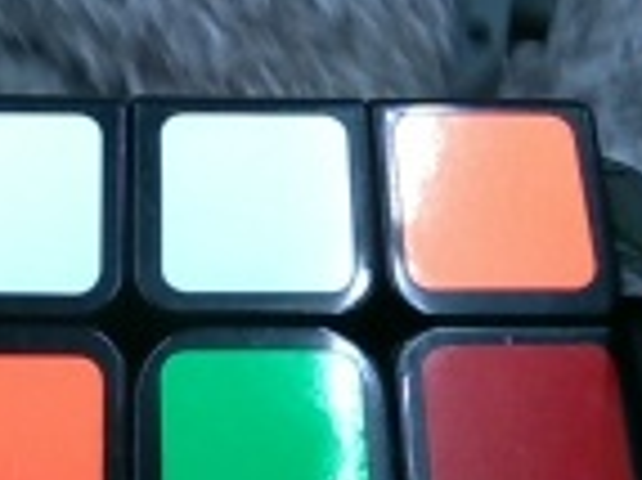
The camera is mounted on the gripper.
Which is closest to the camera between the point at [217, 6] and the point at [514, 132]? the point at [514, 132]
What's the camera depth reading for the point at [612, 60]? roughly 14.6 centimeters
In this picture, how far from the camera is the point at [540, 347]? roughly 8.4 centimeters
